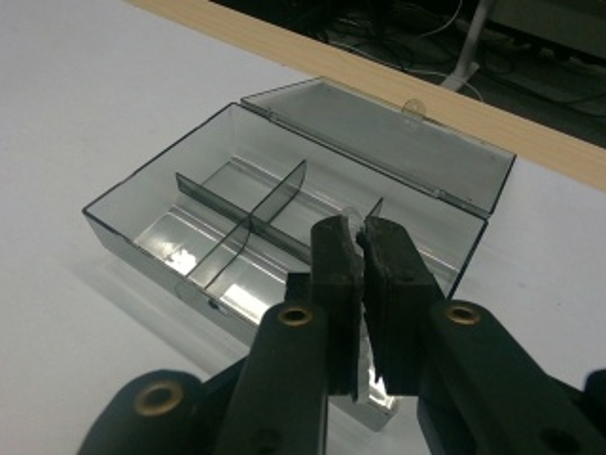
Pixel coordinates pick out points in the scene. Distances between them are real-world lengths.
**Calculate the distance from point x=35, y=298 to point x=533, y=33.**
1.627 m.

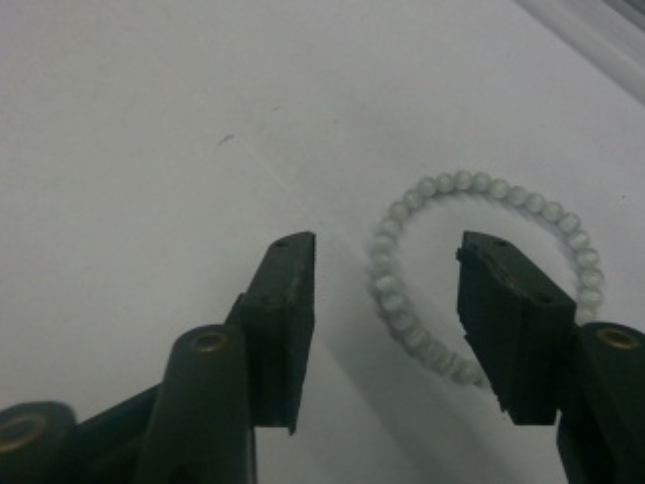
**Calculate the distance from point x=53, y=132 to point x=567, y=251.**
0.170 m.

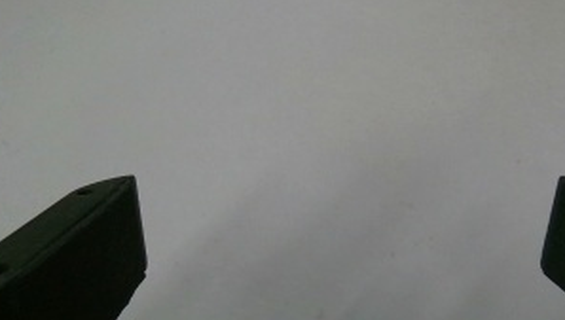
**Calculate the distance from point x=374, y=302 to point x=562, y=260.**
0.067 m.

